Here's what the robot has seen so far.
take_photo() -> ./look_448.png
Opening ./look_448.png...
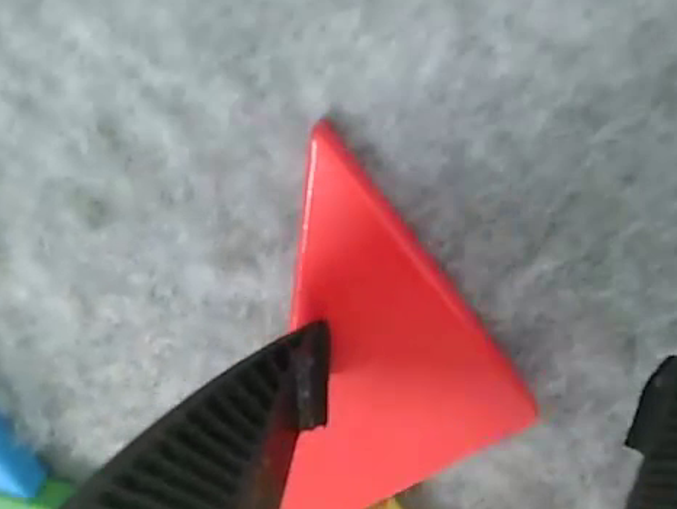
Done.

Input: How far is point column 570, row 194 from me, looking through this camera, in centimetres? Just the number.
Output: 10.9
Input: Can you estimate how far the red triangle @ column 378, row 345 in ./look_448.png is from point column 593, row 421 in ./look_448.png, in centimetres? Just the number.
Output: 4.7
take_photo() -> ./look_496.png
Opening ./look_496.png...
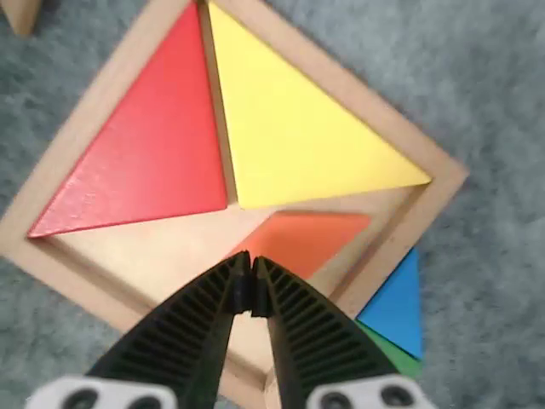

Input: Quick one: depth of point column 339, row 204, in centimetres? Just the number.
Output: 14.4
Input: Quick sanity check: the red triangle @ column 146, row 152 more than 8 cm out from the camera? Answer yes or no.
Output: yes
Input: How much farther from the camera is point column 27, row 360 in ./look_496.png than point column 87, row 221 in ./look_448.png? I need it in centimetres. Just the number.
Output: 3.2
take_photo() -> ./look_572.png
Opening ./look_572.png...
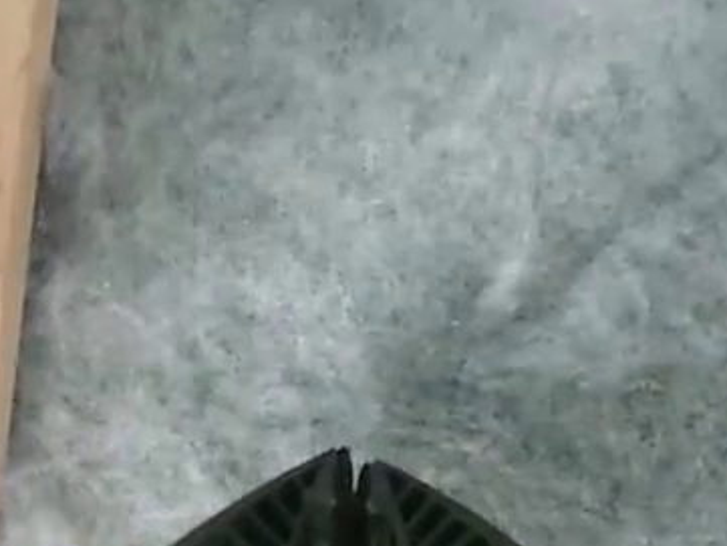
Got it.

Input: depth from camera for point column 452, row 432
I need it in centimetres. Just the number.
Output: 14.1
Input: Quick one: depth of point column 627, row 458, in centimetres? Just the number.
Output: 14.1
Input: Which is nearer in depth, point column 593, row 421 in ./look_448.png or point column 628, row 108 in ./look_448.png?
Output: point column 628, row 108 in ./look_448.png
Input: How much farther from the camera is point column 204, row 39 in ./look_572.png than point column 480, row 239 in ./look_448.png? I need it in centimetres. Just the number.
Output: 2.6
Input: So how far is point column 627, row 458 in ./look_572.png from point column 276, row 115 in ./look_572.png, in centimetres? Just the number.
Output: 7.7
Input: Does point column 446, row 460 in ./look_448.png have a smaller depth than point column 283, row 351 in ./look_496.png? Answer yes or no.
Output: no
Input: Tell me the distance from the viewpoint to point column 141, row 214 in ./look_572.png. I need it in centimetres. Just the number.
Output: 14.1
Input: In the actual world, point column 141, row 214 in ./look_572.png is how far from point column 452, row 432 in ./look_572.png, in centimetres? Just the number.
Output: 5.8
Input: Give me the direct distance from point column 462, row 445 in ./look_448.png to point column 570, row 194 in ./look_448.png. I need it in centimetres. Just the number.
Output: 5.3
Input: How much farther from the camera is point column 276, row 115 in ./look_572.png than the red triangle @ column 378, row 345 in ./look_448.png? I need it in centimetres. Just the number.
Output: 2.1
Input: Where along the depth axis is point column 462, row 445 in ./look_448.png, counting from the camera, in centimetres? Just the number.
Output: 12.8
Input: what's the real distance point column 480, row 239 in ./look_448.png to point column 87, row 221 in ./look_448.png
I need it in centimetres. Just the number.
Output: 6.8
